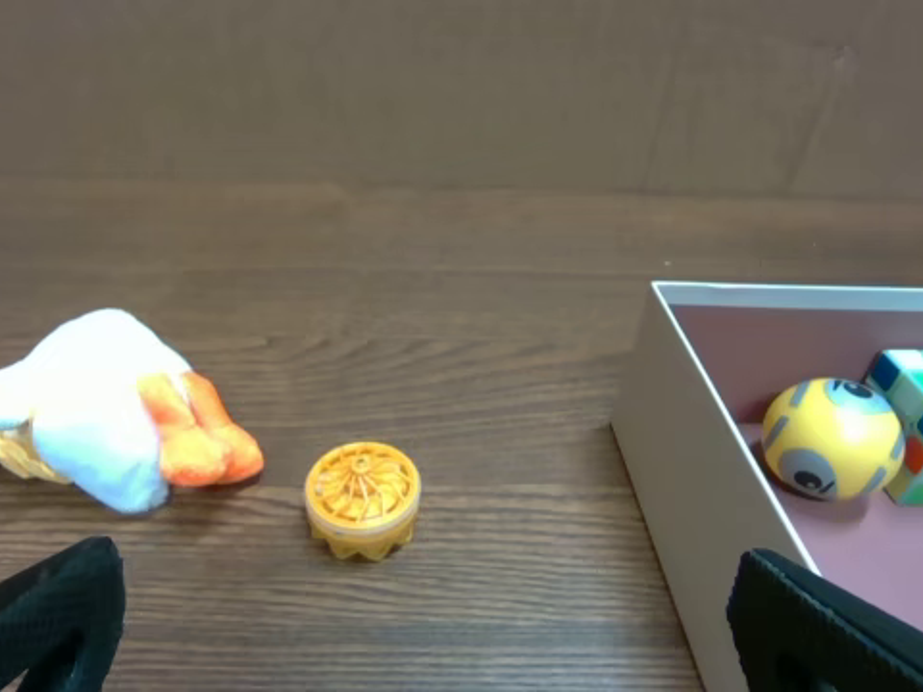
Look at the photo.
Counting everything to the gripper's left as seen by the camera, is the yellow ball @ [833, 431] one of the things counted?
No.
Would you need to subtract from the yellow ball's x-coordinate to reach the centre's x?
Yes.
